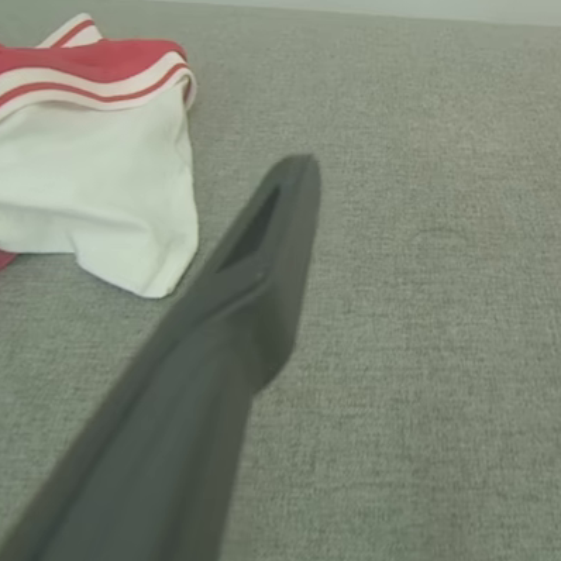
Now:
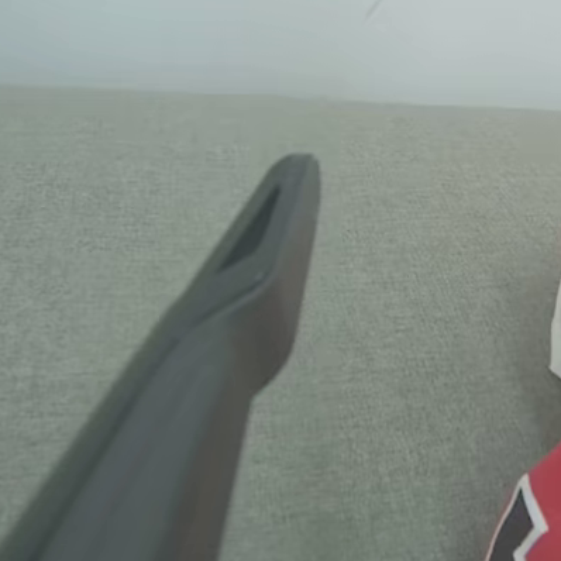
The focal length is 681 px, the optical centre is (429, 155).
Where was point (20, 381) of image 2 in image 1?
[456, 157]
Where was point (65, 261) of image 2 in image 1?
[459, 101]
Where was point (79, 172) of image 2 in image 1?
[448, 56]
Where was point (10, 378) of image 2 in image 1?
[450, 155]
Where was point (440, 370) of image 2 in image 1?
out of view
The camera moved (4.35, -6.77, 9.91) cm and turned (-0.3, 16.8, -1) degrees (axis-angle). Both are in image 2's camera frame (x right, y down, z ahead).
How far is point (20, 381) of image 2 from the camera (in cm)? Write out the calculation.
In image 1: (456, 157)
Lens distortion: too large to triangulate
Depth ≈ 19.7 cm
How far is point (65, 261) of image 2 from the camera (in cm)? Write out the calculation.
In image 1: (459, 101)
Lens distortion: small
With the camera's turn undone = (459, 101) rotated by (0.3, -16.8, 1) degrees = (257, 94)
Parallax in x = 257 - 65 = 192 px
Pixels from centre = 257 - 429 = -172 px
Depth = (focal length * move right - pixels from centre * move ahead) / parallax = (681 * 4.35 - (-172) * 9.91) / 192 = (2962.35 - (-1704.52)) / 192 = 4666.87 / 192 = 24.3 cm
